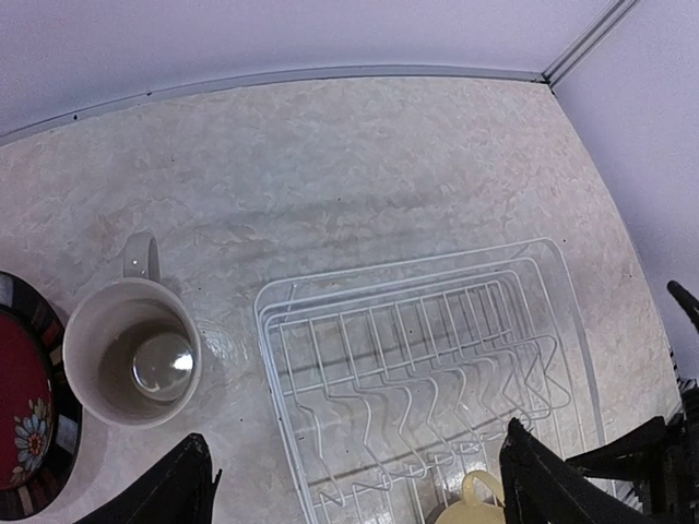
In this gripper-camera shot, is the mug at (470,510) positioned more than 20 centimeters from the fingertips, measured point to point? Yes
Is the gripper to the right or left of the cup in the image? Right
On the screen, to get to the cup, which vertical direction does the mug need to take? Up
